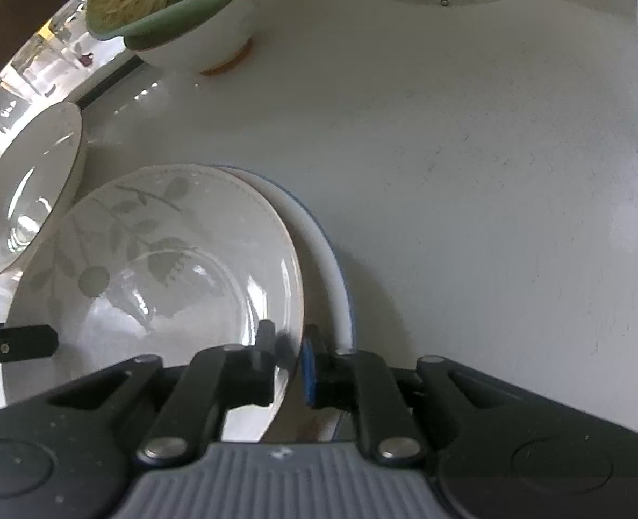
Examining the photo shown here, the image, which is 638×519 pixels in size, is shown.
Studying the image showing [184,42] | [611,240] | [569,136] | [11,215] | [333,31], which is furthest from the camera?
[11,215]

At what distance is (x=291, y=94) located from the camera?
257 mm

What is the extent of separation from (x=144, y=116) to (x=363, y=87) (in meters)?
0.19

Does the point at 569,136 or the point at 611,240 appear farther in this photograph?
the point at 569,136

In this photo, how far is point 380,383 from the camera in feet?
0.27

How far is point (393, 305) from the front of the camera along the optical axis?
0.19 meters

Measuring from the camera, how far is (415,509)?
0.146 ft

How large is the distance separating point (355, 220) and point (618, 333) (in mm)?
151

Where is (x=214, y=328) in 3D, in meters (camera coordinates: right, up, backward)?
(-0.050, -0.033, -0.183)

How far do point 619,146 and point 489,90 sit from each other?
89mm

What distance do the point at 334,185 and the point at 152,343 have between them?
0.13m

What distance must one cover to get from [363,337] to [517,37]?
223mm

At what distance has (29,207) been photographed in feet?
1.06

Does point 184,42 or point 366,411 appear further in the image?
point 184,42

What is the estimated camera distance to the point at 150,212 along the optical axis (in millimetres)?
188

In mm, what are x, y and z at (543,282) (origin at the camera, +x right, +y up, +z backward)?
(108, -12, -168)

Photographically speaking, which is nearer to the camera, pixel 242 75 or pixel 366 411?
pixel 366 411

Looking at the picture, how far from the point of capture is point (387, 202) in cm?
20.8

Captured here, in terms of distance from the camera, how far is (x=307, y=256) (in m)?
0.15

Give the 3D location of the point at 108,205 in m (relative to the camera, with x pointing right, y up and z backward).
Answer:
(-0.111, 0.028, -0.187)

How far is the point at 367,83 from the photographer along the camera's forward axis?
0.786 feet

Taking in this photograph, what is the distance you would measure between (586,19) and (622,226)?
170 mm

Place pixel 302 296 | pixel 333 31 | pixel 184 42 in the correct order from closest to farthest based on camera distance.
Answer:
pixel 302 296 < pixel 184 42 < pixel 333 31
